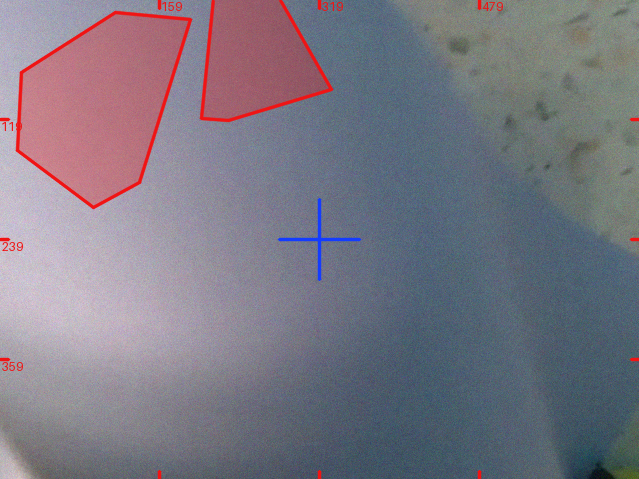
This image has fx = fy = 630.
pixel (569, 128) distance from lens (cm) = 8.5
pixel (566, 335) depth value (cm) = 8.4
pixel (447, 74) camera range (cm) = 8.8
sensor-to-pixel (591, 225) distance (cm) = 8.5
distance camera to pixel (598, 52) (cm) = 8.3
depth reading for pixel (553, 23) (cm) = 8.4
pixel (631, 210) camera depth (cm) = 8.4
